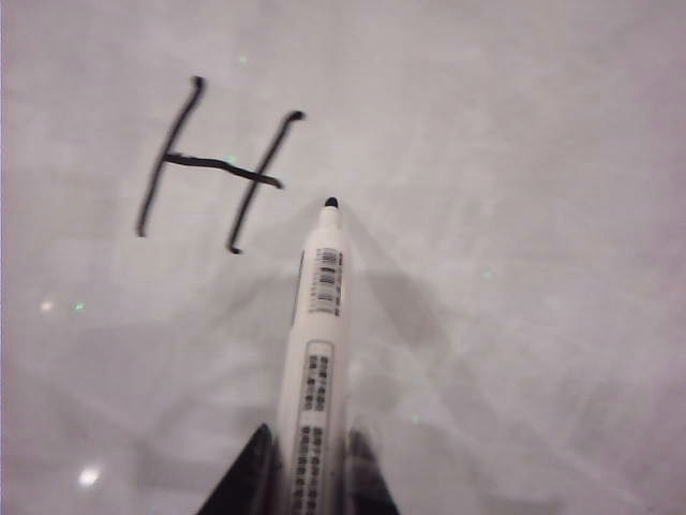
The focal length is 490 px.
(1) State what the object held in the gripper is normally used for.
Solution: Writing or drawing
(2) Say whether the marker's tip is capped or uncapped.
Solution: Uncapped
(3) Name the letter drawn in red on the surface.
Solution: The letter on the surface is an H, but it is drawn in black, not red.
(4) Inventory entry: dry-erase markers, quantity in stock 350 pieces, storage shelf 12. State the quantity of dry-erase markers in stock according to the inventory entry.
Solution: The inventory entry lists 350 pieces in stock.
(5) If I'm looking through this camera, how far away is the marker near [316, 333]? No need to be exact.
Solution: Its depth is about 4 in.
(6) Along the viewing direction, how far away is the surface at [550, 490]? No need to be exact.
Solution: About 8 in from the camera.
